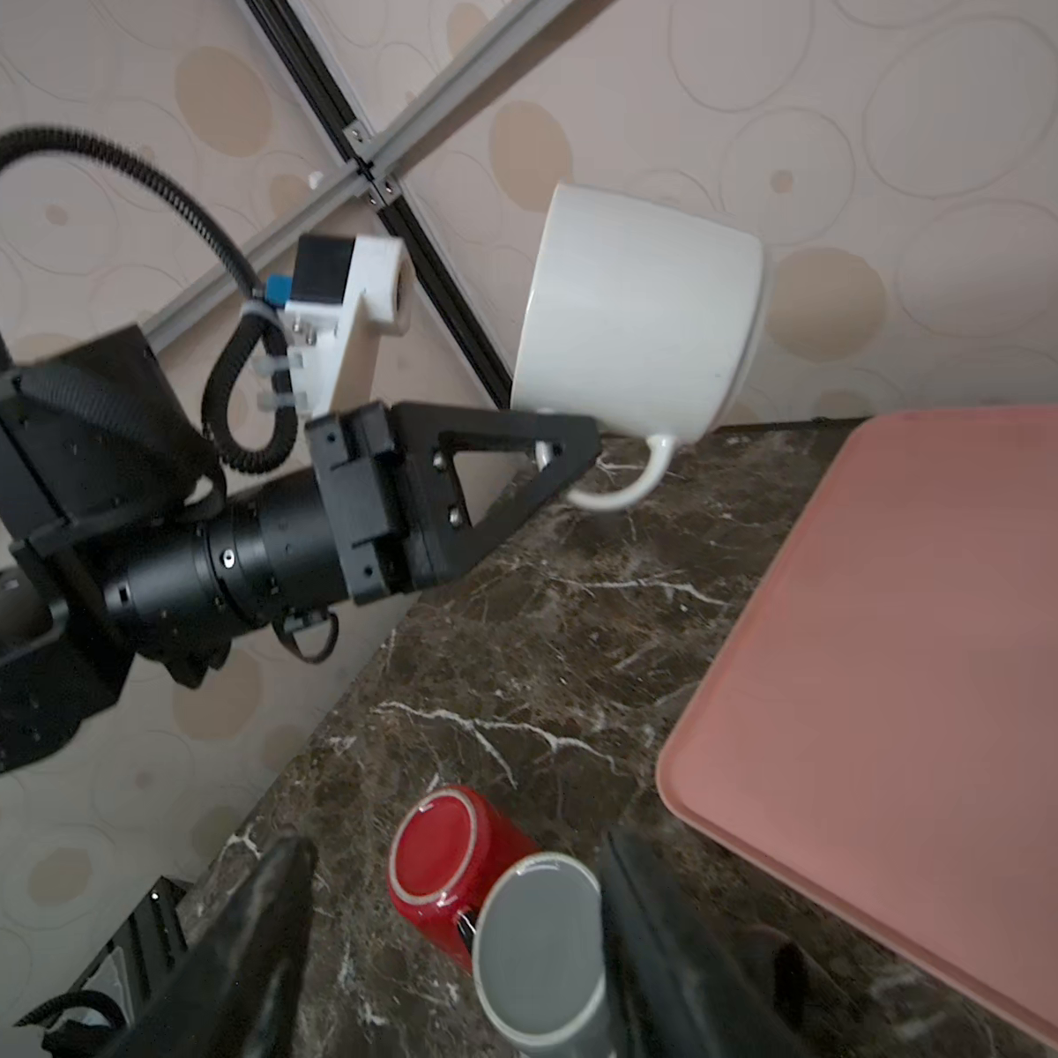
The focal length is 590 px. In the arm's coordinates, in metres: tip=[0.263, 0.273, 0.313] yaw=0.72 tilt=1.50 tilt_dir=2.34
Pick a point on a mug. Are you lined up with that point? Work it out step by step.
Mug: at (639, 339)
Going straight down, the gripper lands: below the image
Gap right in the image ≈ 0.076 m
Gap up in the image ≈ 0.152 m
Image right, in the arm's axes = (cos(yaw), sin(yaw)) = (cos(0.72), sin(0.72)) = (0.752, 0.659)
Image up, in the arm's axes = (-sin(yaw), cos(yaw)) = (-0.659, 0.752)
Move = gap right × image right + gap up × image up = 0.076 × (0.752, 0.659) + 0.152 × (-0.659, 0.752) = (-0.043, 0.164) m
New position = tip + move = (0.263, 0.273) + (-0.043, 0.164) = (0.220, 0.437) m
Length of the move = √((-0.043)² + 0.164²) = 0.170 m
Lined up (within 0.02 m)? 0.170 ≥ 0.02, so no
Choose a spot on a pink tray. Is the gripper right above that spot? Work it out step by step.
Pink tray: at (986, 733)
Going straight down, the gripper lands: below the image
Gap right in the image ≈ 0.157 m
Gap up in the image ≈ 0.163 m
Image right, in the arm's axes = (cos(yaw), sin(yaw)) = (cos(0.72), sin(0.72)) = (0.752, 0.659)
Image up, in the arm's axes = (-sin(yaw), cos(yaw)) = (-0.659, 0.752)
Move = gap right × image right + gap up × image up = 0.157 × (0.752, 0.659) + 0.163 × (-0.659, 0.752) = (0.011, 0.226) m
New position = tip + move = (0.263, 0.273) + (0.011, 0.226) = (0.274, 0.499) m
Length of the move = √(0.011² + 0.226²) = 0.226 m
Lined up (within 0.02 m)? 0.226 ≥ 0.02, so no
